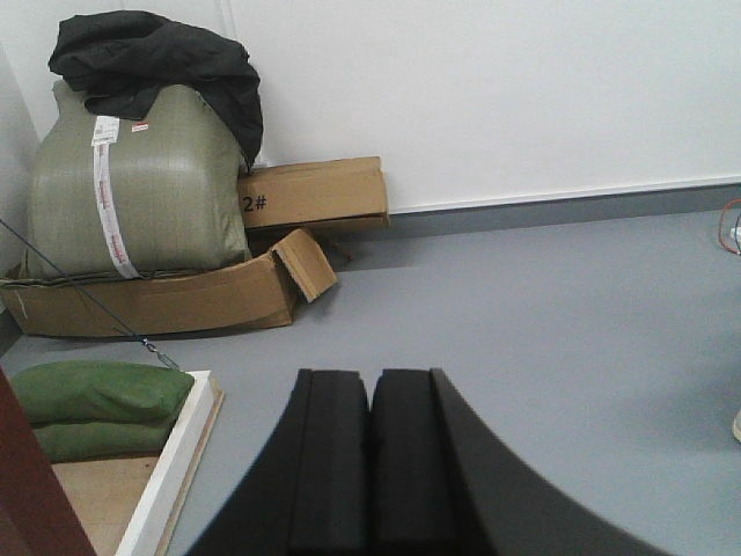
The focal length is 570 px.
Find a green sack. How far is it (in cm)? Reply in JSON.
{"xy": [65, 390], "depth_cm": 132.1}
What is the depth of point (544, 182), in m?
2.123
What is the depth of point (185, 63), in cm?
171.7
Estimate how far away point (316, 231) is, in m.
1.992
